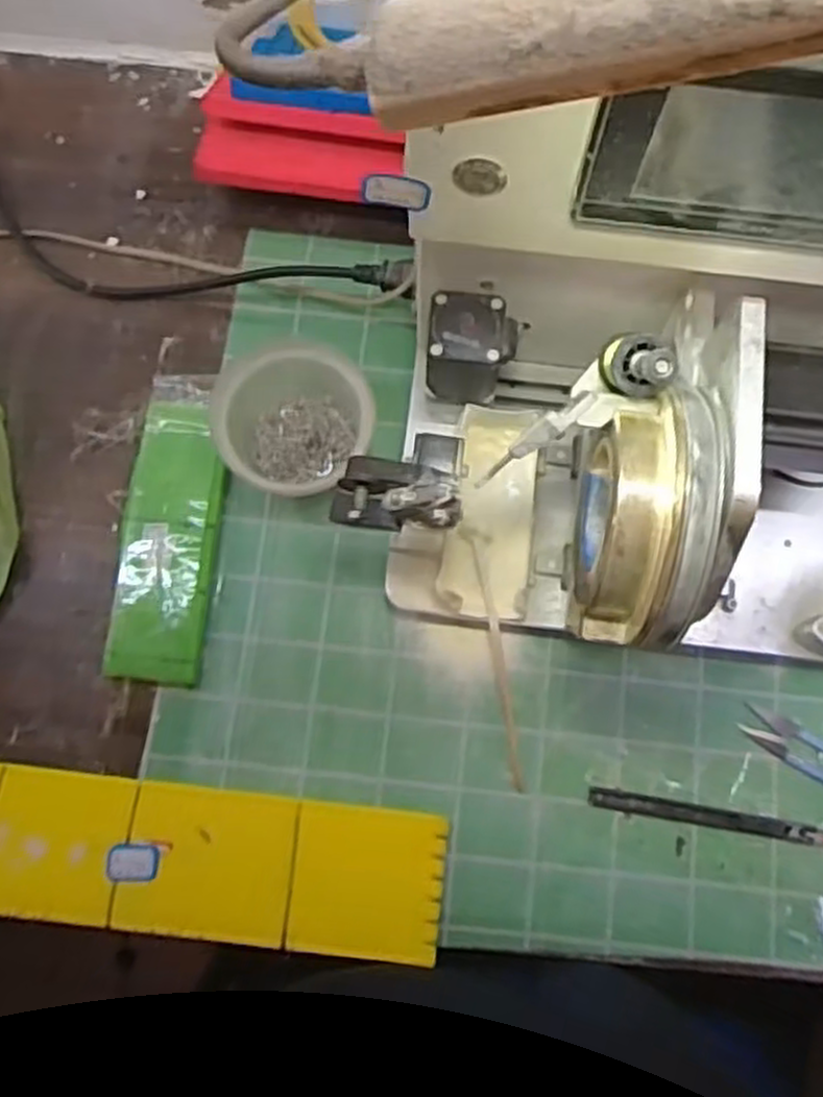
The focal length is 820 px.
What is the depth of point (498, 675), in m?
0.499
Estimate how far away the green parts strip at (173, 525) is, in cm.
52.1
